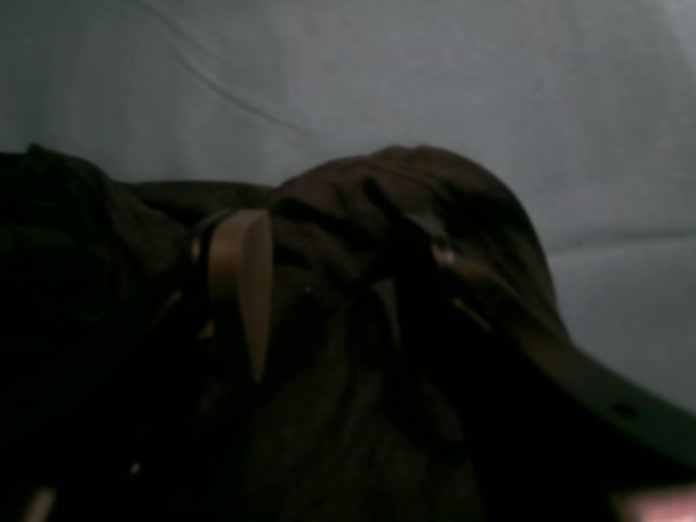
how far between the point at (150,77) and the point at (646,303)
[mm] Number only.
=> 303
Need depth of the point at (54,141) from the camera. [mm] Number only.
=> 216
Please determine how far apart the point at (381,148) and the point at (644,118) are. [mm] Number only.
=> 165
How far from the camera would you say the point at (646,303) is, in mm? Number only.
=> 215
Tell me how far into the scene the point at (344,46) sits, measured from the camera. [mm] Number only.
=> 248
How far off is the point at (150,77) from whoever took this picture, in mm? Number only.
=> 230
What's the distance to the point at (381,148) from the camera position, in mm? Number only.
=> 228
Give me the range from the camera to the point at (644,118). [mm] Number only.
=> 250
